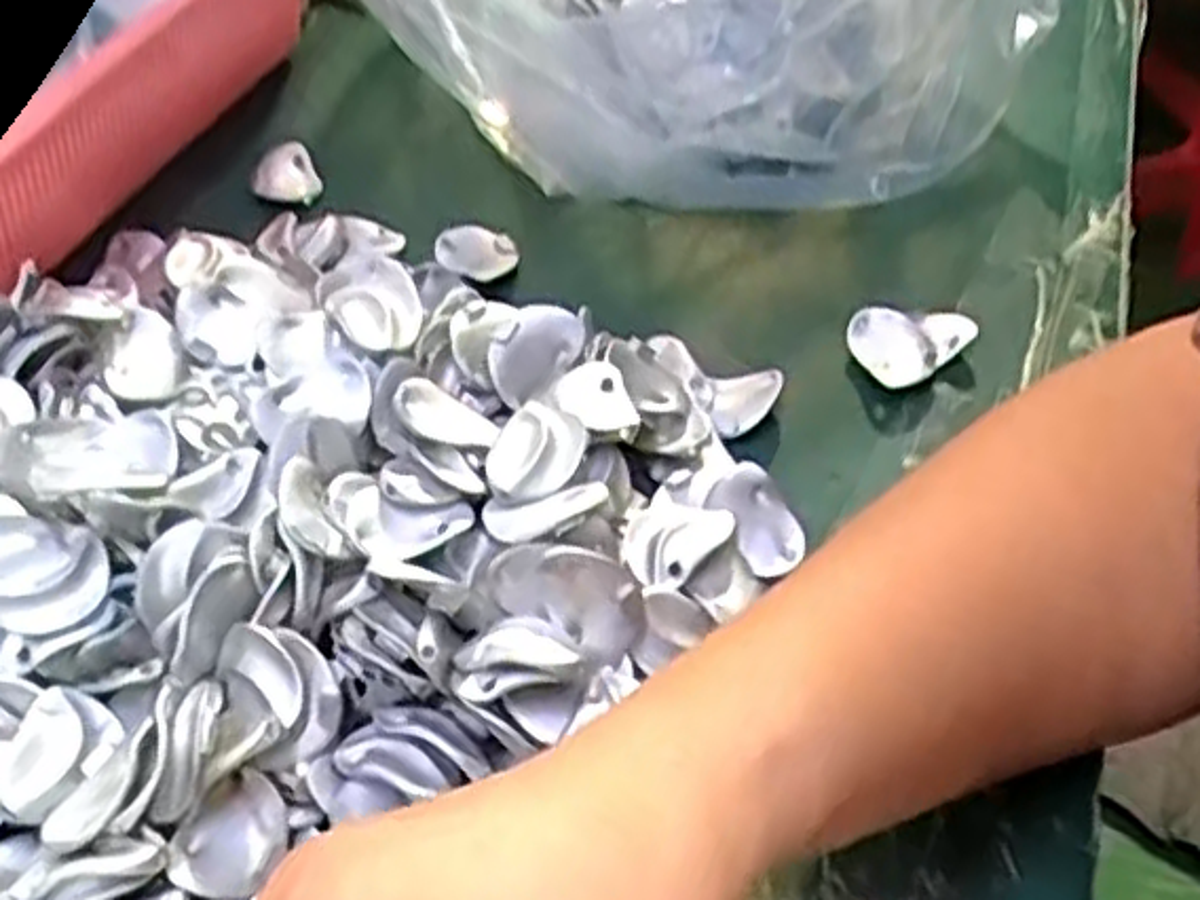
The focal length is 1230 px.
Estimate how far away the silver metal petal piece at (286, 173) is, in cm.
50.5
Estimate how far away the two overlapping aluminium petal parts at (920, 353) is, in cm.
42.8
